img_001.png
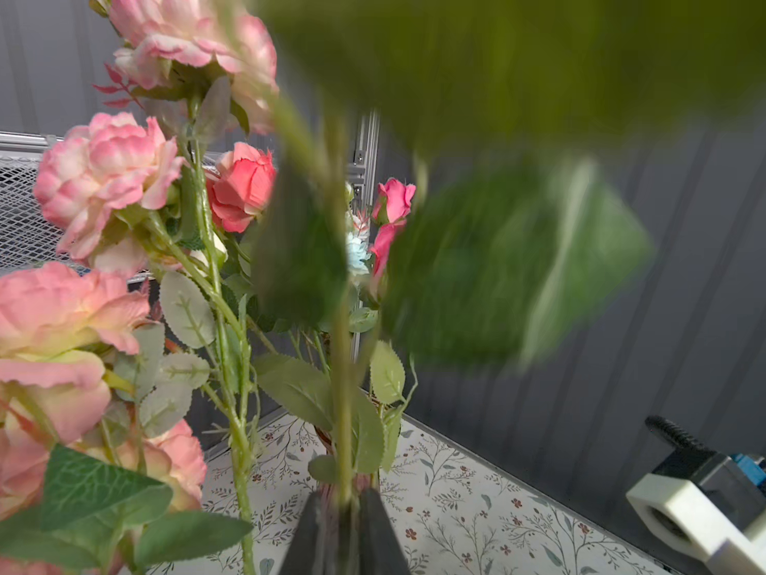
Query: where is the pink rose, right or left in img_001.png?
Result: Left.
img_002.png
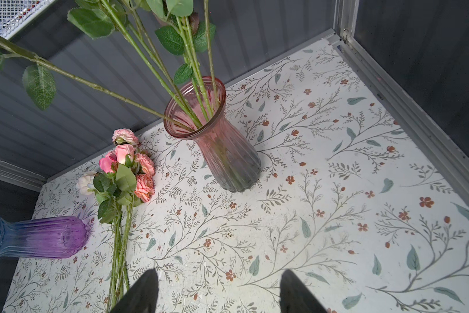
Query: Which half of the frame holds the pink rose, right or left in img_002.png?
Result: Left.
